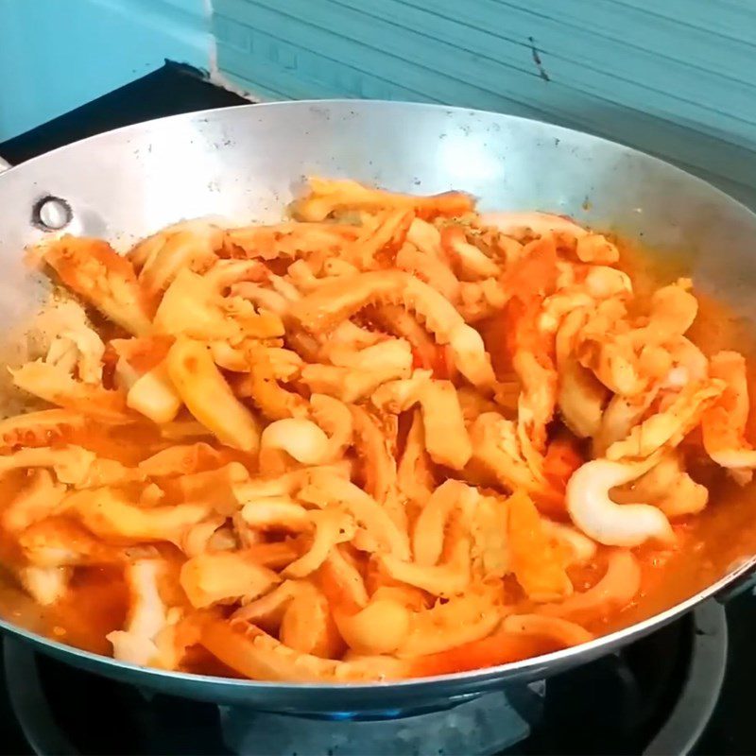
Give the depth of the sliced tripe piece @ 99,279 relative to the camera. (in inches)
I'd say 24.4 in.

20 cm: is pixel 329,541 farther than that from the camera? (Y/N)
Y

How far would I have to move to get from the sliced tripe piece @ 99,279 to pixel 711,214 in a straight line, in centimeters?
23.6 cm or so.

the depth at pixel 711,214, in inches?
I'd estimate 24.0 in.

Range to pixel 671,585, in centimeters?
Looks like 51.8 cm.

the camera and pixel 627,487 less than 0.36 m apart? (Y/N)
N

